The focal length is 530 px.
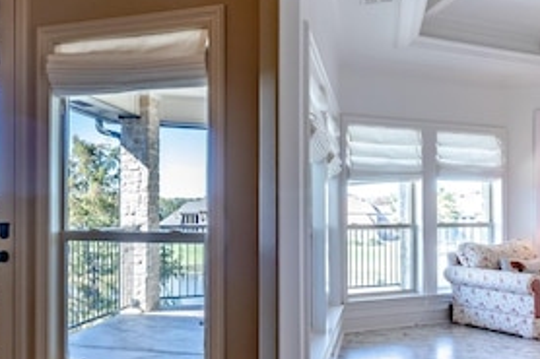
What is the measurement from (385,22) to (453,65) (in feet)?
6.14

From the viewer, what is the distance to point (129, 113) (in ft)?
9.46

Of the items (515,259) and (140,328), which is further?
(515,259)

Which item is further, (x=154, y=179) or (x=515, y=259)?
(x=515, y=259)

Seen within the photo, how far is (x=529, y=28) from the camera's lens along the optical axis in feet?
23.1

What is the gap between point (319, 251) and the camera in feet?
14.9

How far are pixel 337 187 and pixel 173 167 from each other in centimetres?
326

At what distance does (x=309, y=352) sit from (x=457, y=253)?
135 inches

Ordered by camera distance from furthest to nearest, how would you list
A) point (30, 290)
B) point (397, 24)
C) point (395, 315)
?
point (395, 315)
point (397, 24)
point (30, 290)

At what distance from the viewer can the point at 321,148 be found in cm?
456

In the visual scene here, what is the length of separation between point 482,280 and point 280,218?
176 inches

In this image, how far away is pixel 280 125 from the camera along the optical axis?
2.41m

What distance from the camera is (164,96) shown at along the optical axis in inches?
113

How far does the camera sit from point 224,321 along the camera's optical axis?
103 inches

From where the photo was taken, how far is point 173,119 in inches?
112

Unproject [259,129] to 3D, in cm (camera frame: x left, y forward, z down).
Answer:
(8, 256, -23)

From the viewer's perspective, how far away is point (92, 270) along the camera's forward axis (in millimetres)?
2841

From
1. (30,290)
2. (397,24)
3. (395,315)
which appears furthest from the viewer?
(395,315)

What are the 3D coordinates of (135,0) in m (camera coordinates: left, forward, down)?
(0.72, 2.75, -0.93)

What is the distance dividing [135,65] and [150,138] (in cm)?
40

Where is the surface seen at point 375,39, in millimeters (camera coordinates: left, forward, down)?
(-919, 5597, -1324)

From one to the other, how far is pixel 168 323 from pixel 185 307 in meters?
0.13
